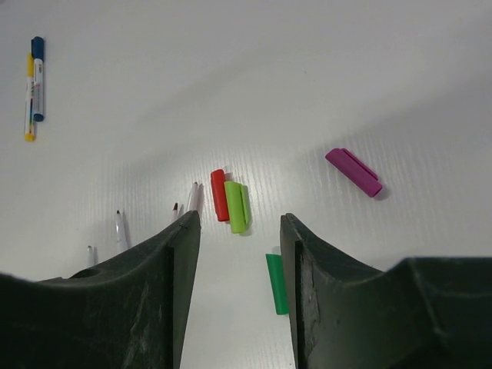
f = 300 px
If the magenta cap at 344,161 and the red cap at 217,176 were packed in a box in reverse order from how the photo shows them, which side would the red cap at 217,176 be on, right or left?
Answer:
right
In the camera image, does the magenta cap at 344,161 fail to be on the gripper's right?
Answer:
no
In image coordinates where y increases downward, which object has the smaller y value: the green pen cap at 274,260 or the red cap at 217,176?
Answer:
the red cap
